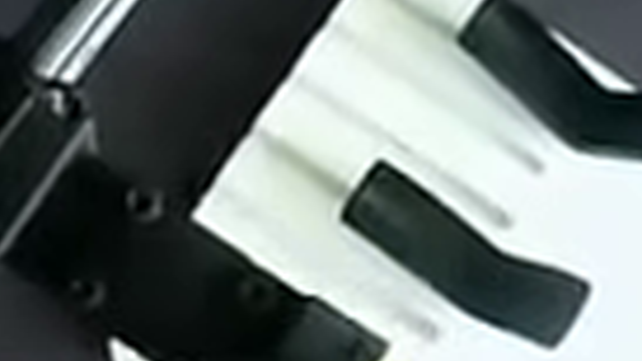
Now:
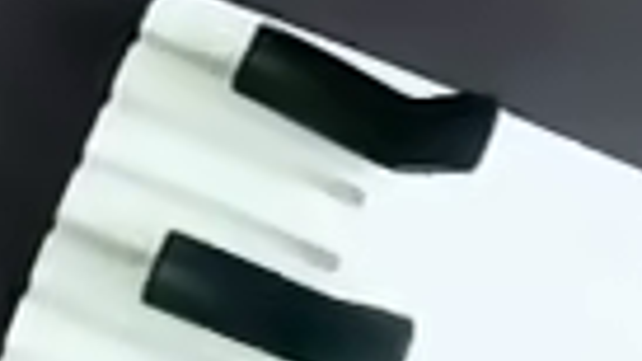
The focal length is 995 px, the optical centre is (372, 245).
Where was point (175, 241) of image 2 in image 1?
[382, 170]
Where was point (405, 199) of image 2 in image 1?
[584, 177]
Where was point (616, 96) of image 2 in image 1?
out of view
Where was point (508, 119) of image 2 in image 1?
out of view
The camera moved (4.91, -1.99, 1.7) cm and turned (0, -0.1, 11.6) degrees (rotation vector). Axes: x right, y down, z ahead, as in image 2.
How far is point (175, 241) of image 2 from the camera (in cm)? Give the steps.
In image 1: (382, 170)
Lens distortion: small
With the camera's turn undone = (382, 170) rotated by (0, 0.1, -11.6) degrees = (368, 169)
Parallax in x = 368 − 175 = 193 px
Pixels from centre = 368 − 372 = -4 px
Depth = (focal length × move right − pixels from centre × move ahead) / parallax = (995 × 4.91 − (-4) × 1.7) / 193 = (4885.45 − (-6.8)) / 193 = 4892.25 / 193 = 25.3 cm
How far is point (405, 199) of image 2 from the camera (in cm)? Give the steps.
In image 1: (584, 177)
Lens distortion: small
With the camera's turn undone = (584, 177) rotated by (0, 0.1, -11.6) degrees = (568, 136)
Parallax in x = 568 − 405 = 163 px
Pixels from centre = 568 − 372 = 196 px
Depth = (focal length × move right − pixels from centre × move ahead) / parallax = (995 × 4.91 − 196 × 1.7) / 163 = (4885.45 − 333.2) / 163 = 4552.25 / 163 = 27.9 cm
